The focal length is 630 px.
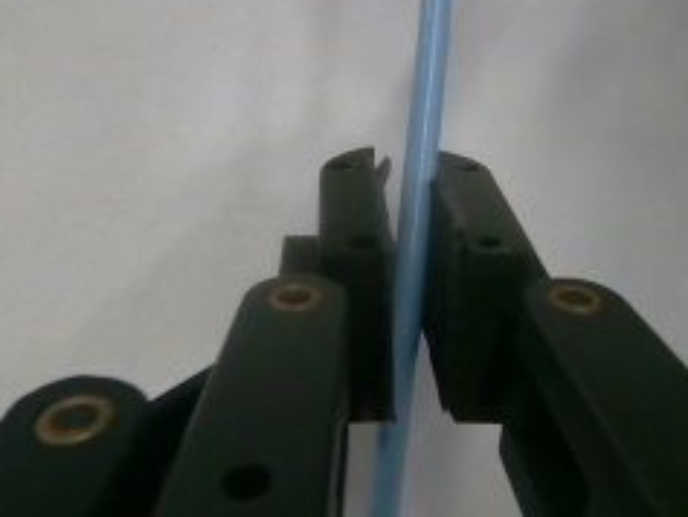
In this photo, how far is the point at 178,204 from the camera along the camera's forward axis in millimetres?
115

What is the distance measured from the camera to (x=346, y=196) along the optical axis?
0.099 metres

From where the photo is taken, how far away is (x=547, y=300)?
0.243 ft

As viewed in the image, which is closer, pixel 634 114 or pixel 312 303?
pixel 312 303

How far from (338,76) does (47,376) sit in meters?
0.077

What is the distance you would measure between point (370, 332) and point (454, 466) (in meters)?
0.042

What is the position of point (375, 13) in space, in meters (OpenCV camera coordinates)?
(0.007, -0.052, 0.134)

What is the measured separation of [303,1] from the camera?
0.131 metres

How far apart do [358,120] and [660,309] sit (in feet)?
0.242

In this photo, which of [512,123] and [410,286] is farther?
[512,123]

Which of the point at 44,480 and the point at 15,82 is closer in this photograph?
the point at 44,480

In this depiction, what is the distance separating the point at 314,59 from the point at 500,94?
0.041m

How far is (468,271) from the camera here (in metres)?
0.079

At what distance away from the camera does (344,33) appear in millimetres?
131

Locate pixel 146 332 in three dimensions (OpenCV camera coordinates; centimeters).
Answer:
(-3.4, 1.3, 10.8)

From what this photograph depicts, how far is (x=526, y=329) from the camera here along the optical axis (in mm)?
72

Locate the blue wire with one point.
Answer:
(431, 47)

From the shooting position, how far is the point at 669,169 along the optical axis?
13.9 cm
